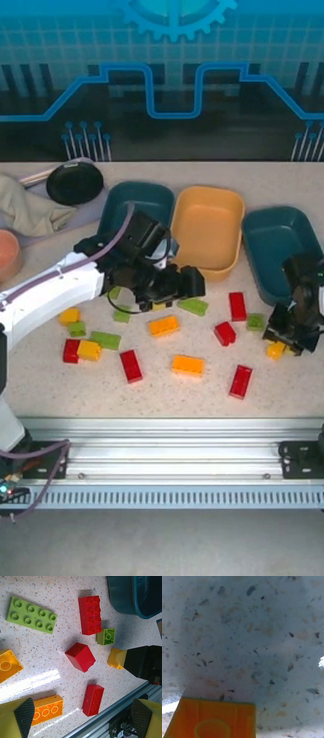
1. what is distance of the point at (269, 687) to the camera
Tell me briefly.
9.5 centimetres or so.
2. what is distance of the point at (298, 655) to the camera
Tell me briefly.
8.9 centimetres or so.
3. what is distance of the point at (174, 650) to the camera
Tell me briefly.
9.0 centimetres or so.
